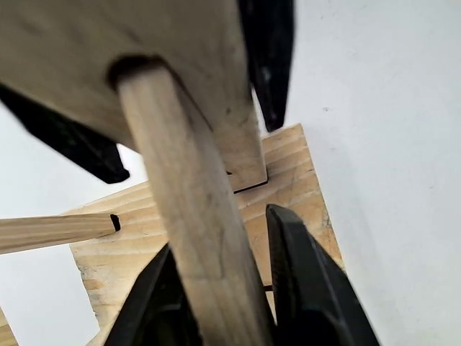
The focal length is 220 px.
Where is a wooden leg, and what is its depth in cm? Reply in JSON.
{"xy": [26, 233], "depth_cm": 14.1}
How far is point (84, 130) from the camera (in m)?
0.07
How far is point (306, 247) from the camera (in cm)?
6.6
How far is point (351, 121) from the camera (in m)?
0.16
